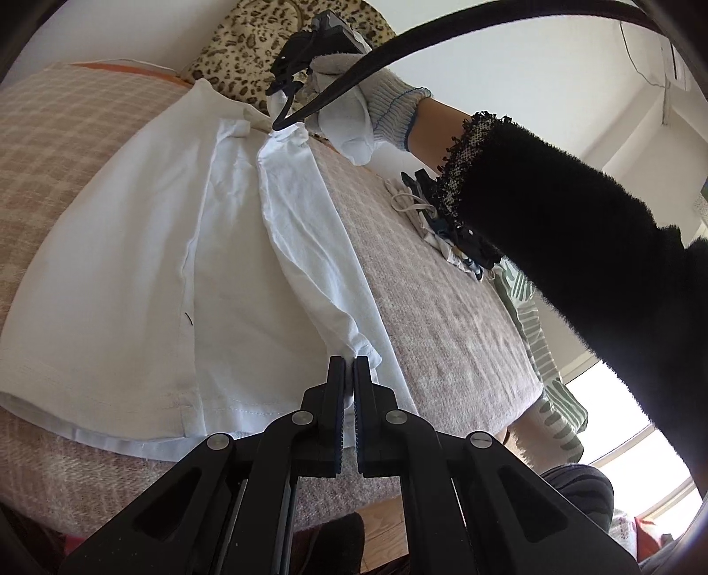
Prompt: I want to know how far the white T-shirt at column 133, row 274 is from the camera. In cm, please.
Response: 10.7cm, roughly.

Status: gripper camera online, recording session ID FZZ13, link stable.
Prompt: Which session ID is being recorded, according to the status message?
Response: FZZ13

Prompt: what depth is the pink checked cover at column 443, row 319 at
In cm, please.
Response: Looks like 31.8cm.

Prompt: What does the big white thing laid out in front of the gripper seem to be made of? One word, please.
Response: Fabric

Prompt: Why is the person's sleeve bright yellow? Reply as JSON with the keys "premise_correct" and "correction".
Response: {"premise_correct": false, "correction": "The sleeve is black, not yellow."}

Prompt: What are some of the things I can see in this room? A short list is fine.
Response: Bed, white garment, animal-print item, gloved hand, grippers

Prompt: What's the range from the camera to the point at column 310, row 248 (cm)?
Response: Depth: 22.4cm.

